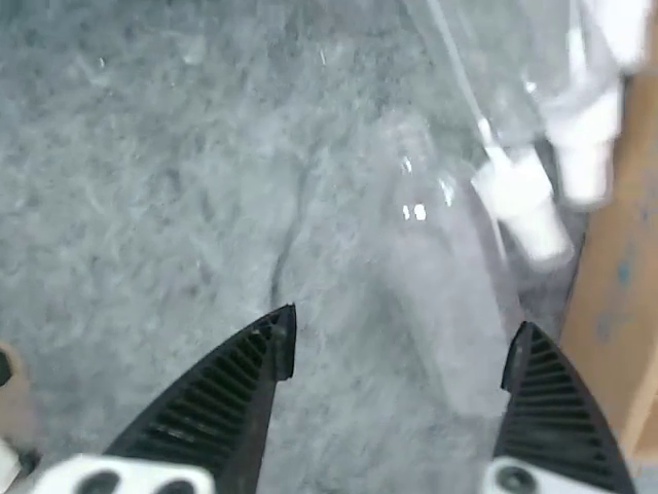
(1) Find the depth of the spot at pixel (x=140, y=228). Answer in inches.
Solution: 7.1
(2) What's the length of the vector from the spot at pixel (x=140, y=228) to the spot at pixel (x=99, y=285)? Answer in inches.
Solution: 1.2
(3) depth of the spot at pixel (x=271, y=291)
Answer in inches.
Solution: 7.6
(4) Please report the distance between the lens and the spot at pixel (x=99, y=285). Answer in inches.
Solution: 7.4
